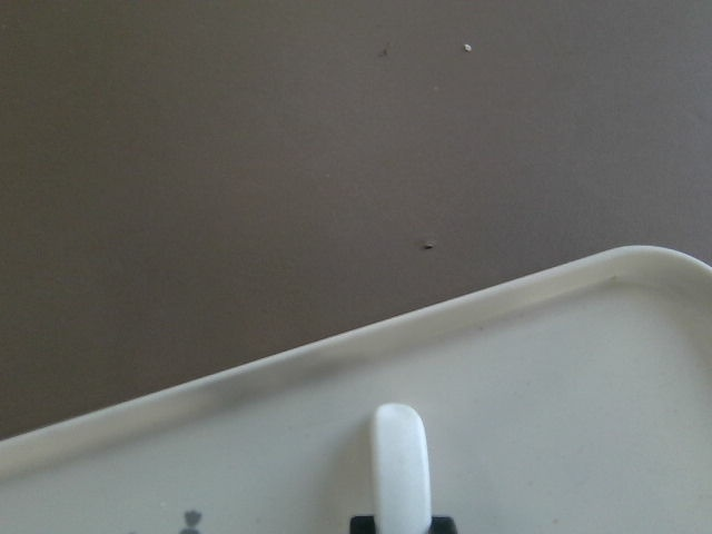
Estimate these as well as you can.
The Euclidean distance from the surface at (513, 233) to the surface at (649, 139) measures 7.2 cm.
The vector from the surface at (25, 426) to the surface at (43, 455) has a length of 1.7 cm.
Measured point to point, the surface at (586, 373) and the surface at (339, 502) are 9.2 cm apart.
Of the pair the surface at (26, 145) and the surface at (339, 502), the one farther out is the surface at (26, 145).
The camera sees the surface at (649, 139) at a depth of 20.9 cm.
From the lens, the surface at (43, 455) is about 16.8 cm away.
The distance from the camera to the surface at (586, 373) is 17.4 cm.
